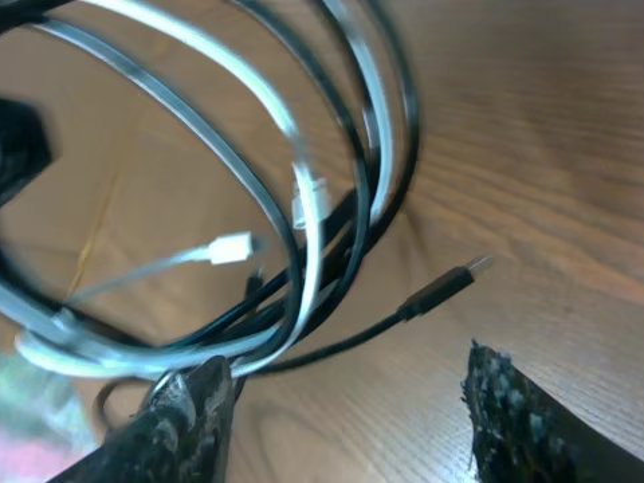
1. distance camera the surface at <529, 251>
The depth is 0.267 metres.
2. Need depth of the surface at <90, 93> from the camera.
The depth is 0.784 metres.
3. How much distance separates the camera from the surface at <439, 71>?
The depth is 0.346 metres.
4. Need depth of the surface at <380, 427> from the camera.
About 0.314 metres.
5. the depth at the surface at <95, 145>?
Looks like 0.813 metres.
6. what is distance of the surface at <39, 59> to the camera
About 0.731 metres.
